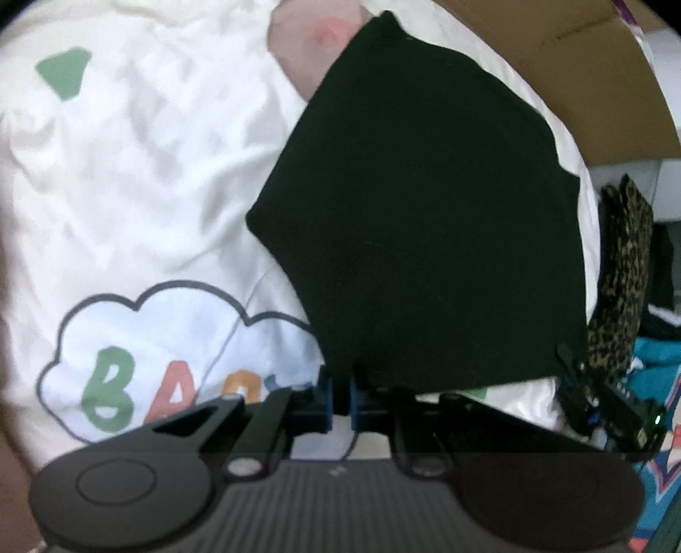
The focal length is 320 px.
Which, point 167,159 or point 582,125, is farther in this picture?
point 582,125

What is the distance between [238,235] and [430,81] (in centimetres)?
20.1

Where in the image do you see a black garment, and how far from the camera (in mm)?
(426,234), 187 mm

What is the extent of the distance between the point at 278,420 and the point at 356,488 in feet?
0.11

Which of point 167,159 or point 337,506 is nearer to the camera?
point 337,506

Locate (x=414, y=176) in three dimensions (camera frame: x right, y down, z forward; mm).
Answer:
(49, -72, 188)

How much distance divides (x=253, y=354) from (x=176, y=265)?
0.06 m

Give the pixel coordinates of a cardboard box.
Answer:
(575, 64)

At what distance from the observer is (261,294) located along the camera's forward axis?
150 mm

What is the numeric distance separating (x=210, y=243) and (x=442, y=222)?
0.14m

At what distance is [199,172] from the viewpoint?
0.450 feet

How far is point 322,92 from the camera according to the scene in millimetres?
167

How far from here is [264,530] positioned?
0.04m

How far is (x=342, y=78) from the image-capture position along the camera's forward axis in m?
0.17

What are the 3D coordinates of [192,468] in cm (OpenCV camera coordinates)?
(-3.0, 3.7, 5.2)

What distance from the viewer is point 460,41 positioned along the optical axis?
10.22 inches

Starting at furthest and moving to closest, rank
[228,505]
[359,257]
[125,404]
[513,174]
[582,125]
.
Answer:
[582,125] → [513,174] → [359,257] → [125,404] → [228,505]

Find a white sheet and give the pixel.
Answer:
(128, 170)

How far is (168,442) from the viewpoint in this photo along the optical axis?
6.0 cm

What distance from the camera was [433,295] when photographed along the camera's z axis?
0.18 metres
